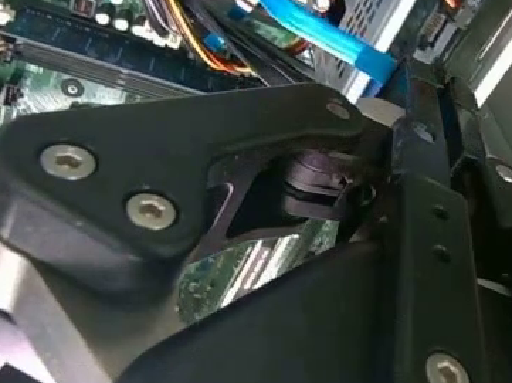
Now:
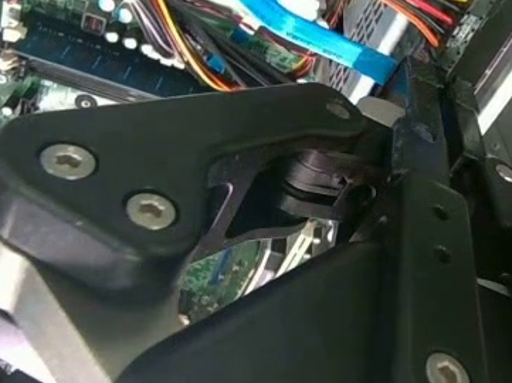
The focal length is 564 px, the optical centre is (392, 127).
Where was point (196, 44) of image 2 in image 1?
[195, 22]
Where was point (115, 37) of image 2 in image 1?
[106, 19]
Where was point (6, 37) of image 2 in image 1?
out of view
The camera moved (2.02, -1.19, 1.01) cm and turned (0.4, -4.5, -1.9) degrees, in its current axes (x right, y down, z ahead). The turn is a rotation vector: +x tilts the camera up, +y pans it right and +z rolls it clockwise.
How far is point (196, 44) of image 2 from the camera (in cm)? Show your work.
In image 1: (195, 22)
Lens distortion: small
Corrected for the turn = (195, 22) rotated by (-0.4, 4.5, 1.9) degrees = (247, 23)
Shift in x = 247 - 196 = 51 px
Pixels from centre = 247 - 392 = -145 px
Depth = (focal length × move right - pixels from centre × move ahead) / shift = (564 × 2.02 - (-145) × 1.01) / 51 = (1139.28 - (-146.45)) / 51 = 1285.73 / 51 = 25.2 cm
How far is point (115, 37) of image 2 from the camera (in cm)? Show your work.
In image 1: (106, 19)
Lens distortion: small
Corrected for the turn = (106, 19) rotated by (-0.4, 4.5, 1.9) degrees = (163, 18)
Shift in x = 163 - 115 = 48 px
Pixels from centre = 163 - 392 = -229 px
Depth = (focal length × move right - pixels from centre × move ahead) / shift = (564 × 2.02 - (-229) × 1.01) / 48 = (1139.28 - (-231.29)) / 48 = 1370.57 / 48 = 28.6 cm
